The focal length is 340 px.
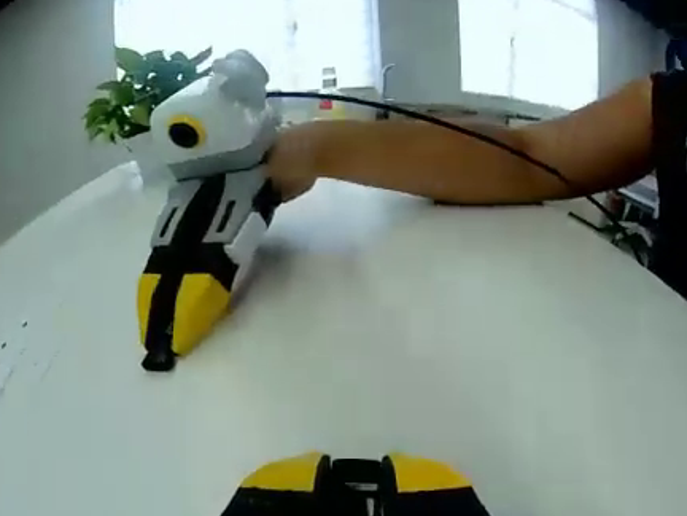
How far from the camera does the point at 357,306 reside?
20.5cm

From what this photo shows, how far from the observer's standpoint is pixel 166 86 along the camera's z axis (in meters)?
0.621

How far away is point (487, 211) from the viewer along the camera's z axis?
0.338 metres

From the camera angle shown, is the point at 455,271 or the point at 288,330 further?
the point at 455,271

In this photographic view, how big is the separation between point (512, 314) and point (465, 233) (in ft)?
0.390

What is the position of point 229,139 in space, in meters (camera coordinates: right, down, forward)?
(-0.073, -0.078, 0.201)

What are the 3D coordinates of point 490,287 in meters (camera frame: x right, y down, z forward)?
(0.100, 0.018, 0.213)

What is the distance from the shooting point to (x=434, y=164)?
0.303 m

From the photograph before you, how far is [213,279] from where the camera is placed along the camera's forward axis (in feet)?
0.612

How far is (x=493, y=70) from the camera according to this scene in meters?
2.072

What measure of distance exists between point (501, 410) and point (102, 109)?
0.935 m

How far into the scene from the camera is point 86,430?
123mm

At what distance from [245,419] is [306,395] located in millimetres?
31

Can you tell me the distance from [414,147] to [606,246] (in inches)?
8.52

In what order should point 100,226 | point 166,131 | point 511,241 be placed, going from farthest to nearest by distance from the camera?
point 100,226, point 511,241, point 166,131

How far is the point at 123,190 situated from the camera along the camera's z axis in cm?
67.3

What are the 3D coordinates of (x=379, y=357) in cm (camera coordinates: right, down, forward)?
(1.8, 5.0, 16.5)

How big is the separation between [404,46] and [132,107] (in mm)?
1940

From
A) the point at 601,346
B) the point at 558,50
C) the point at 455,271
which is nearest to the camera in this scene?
the point at 601,346

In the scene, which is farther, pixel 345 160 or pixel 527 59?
pixel 527 59

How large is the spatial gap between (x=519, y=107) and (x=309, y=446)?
9.254 ft

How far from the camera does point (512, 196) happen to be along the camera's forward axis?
1.097ft
